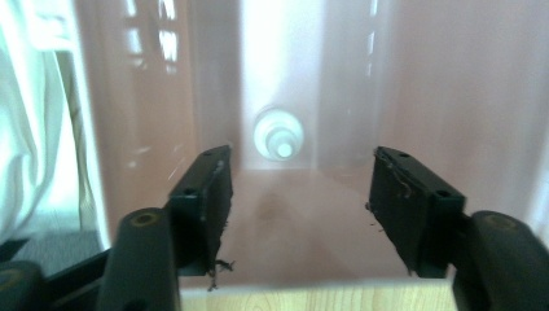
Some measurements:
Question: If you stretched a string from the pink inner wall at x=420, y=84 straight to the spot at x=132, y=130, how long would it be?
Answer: approx. 22.3 centimeters

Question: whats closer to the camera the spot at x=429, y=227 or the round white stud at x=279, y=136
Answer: the spot at x=429, y=227

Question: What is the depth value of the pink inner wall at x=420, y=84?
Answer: approx. 21.7 centimeters

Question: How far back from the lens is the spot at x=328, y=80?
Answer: approx. 21.1 centimeters

